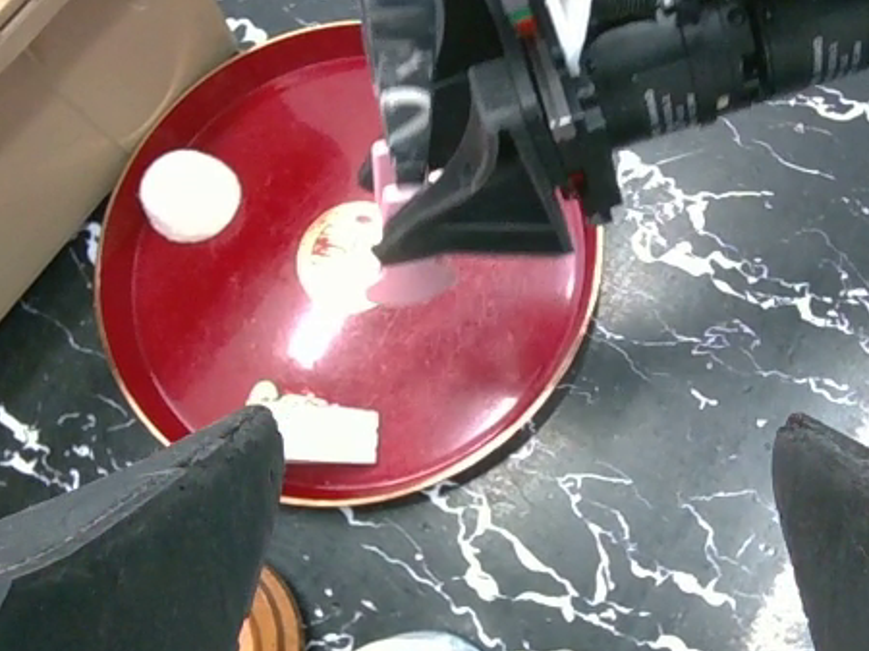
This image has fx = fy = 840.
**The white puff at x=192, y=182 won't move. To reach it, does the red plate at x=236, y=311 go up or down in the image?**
up

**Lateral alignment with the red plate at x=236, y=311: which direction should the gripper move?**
left

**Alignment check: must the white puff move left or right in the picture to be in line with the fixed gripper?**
right

